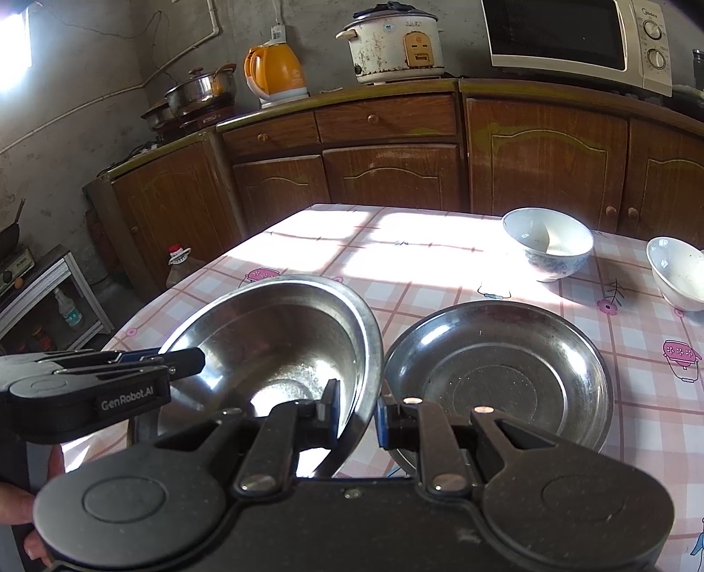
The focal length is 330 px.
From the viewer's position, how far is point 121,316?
53.00 inches

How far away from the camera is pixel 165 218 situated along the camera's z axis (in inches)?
39.08

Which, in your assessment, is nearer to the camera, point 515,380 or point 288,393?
point 288,393

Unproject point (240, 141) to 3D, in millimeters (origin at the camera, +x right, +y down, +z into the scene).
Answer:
(-355, -533, 900)

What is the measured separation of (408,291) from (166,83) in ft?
6.638

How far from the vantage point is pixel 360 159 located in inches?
30.98

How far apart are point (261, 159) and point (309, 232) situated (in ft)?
1.636

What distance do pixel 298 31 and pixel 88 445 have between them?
1502 millimetres

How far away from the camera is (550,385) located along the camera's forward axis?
0.259m

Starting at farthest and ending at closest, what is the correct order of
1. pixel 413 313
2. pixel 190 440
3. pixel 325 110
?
pixel 325 110
pixel 413 313
pixel 190 440

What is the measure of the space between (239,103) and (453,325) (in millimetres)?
1304

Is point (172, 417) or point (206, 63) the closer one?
point (172, 417)

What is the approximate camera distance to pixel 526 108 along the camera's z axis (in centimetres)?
51.7

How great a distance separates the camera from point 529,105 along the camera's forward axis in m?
0.509

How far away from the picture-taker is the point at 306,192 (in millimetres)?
919

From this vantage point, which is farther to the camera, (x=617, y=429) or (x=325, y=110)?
(x=325, y=110)

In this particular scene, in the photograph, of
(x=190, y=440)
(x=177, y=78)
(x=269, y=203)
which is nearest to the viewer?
(x=190, y=440)

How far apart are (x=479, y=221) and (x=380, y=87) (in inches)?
16.11

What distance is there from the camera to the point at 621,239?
42.2 centimetres

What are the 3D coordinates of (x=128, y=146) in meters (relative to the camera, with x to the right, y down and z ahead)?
(-1.423, -1.034, 1.529)

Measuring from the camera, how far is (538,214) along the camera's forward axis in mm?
406

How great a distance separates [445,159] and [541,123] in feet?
0.811

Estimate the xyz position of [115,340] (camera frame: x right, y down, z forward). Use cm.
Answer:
(-35.0, 4.5, 39.0)
